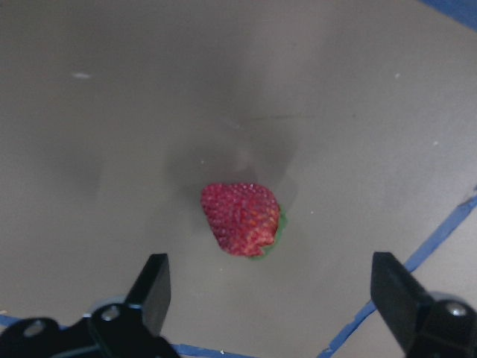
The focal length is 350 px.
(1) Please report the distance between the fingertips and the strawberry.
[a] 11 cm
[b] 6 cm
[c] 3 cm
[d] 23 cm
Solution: c
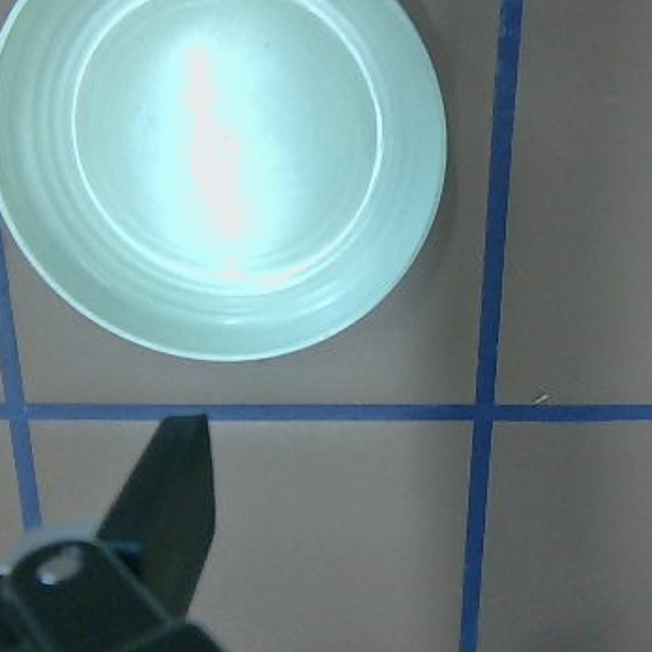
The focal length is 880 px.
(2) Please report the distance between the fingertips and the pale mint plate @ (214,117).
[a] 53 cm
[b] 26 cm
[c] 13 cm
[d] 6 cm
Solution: b
